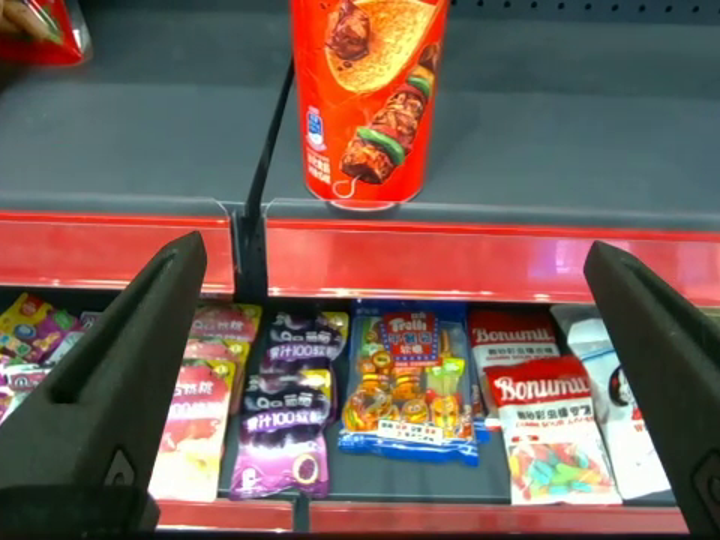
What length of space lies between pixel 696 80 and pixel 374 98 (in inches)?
12.28

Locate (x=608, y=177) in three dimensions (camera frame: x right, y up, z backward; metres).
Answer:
(0.139, 0.052, -0.277)

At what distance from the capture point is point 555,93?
352mm

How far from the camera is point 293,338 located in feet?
2.186

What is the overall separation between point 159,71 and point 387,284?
0.249 meters

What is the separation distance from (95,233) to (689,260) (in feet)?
1.000

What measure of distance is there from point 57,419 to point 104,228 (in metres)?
0.205

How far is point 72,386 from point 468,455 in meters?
0.541

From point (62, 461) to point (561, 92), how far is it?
0.375 metres

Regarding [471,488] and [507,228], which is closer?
[507,228]

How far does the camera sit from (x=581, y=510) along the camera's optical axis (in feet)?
1.794

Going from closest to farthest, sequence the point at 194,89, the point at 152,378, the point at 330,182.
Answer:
the point at 152,378, the point at 330,182, the point at 194,89

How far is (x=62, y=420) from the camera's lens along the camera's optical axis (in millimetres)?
73

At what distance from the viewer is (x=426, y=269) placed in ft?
0.822

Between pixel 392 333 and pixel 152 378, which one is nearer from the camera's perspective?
pixel 152 378

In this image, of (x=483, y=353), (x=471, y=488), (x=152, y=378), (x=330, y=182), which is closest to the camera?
(x=152, y=378)

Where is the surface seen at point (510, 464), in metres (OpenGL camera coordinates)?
(0.174, -0.224, -0.563)

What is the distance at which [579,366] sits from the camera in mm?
617

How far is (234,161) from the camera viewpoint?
28.1 centimetres

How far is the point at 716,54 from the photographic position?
41.0 cm

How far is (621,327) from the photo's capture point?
10.7 cm

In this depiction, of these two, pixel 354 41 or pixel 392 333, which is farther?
pixel 392 333

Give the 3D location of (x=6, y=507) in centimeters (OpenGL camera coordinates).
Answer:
(-4.4, -3.0, -6.1)
